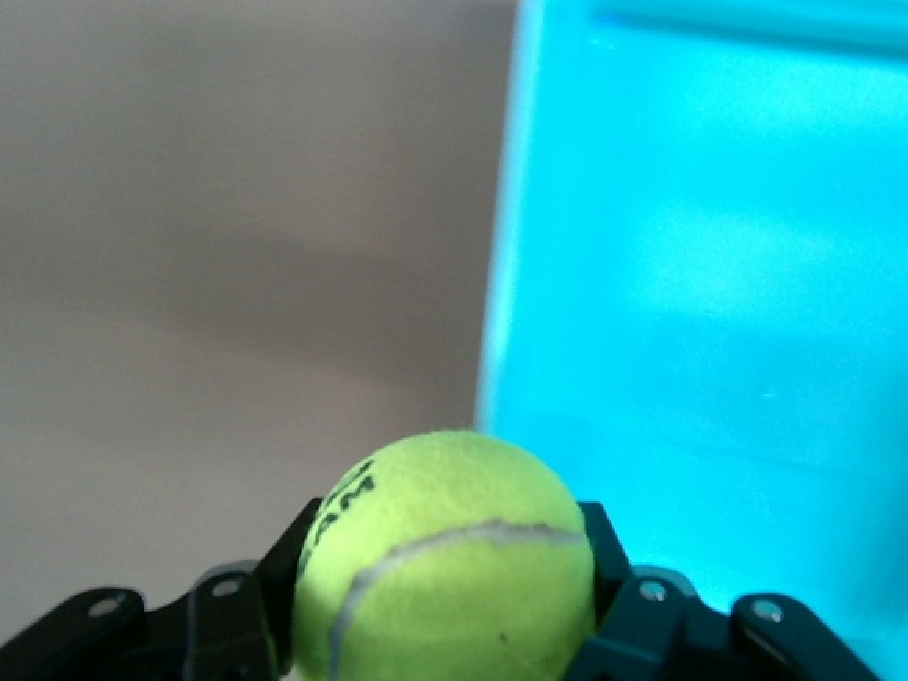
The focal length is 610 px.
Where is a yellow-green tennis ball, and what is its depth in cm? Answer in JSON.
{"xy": [445, 567], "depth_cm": 10.9}
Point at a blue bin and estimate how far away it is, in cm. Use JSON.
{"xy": [741, 337], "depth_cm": 27.8}
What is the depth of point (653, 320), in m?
0.281
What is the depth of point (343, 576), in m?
0.112
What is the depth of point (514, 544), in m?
0.114
